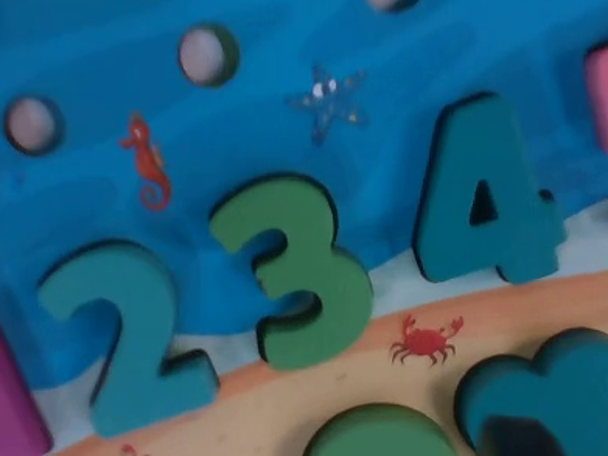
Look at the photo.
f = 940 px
**How far is the spot at 353,75 from where the picture was taken, in centimeters?**
The z-distance from the camera to the spot at 353,75 is 18.1cm.

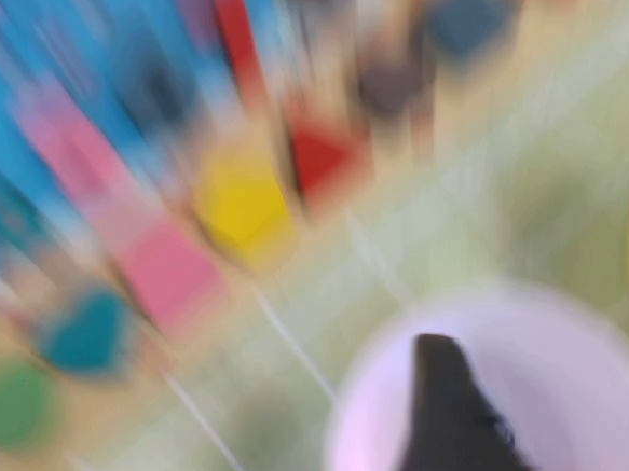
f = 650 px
**How far is the pink bowl at 582,338 from where the picture was taken, in centimeters?**
The z-distance from the camera to the pink bowl at 582,338 is 25.1cm.

